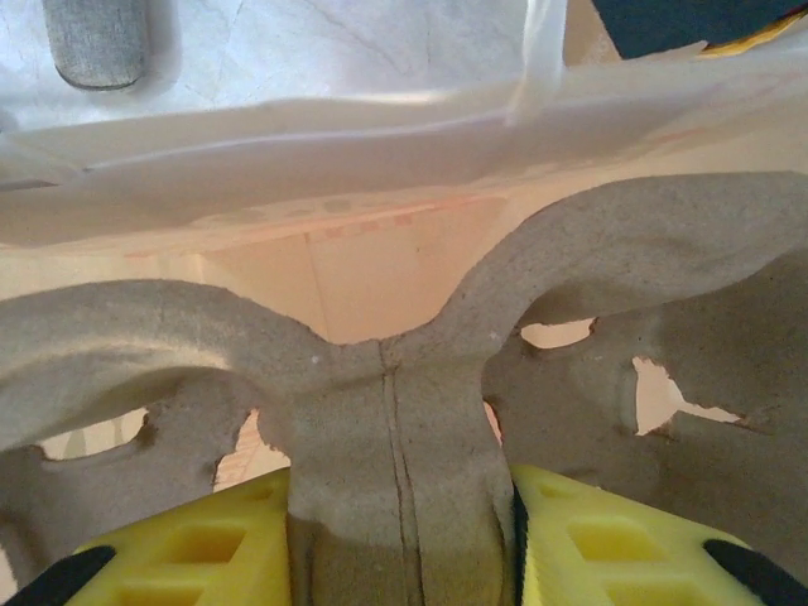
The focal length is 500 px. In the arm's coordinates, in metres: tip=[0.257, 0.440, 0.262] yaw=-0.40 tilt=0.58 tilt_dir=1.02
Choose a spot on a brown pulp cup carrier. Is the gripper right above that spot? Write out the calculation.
Brown pulp cup carrier: pixel (392, 379)
Where the gripper would land: (406, 491)
Error right in the image ≈ -0.004 m
Error up in the image ≈ 0.022 m
Image right, in the arm's axes = (cos(yaw), sin(yaw)) = (cos(-0.40), sin(-0.40)) = (0.921, -0.389)
Image up, in the arm's axes = (-sin(yaw), cos(yaw)) = (0.389, 0.921)
Move = error right * image right + error up * image up = -0.004 * (0.921, -0.389) + 0.022 * (0.389, 0.921) = (0.005, 0.022) m
New position = tip + move = (0.257, 0.440) + (0.005, 0.022) = (0.262, 0.462) m
Distance to move = sqrt(0.005^2 + 0.022^2) = 0.023 m
Lined up (within 0.02 m)? 0.023 >= 0.02, so no
